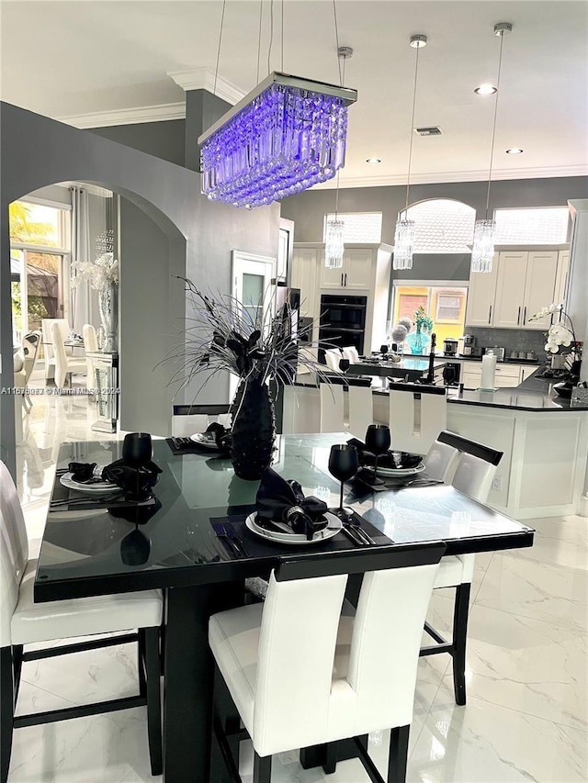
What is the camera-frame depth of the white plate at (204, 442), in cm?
273.6
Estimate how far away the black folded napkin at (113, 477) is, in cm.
200.2
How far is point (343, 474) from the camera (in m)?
1.919
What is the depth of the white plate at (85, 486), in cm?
205.3
